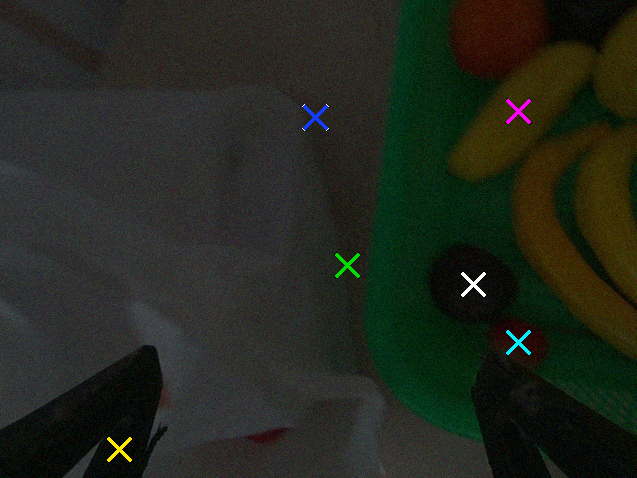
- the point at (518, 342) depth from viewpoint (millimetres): 265
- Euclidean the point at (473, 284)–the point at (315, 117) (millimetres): 244
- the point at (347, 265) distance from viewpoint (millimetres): 369
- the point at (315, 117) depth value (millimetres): 417
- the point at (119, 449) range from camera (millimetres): 81
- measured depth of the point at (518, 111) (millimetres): 280
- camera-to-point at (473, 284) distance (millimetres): 268
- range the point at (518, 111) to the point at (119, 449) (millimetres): 304
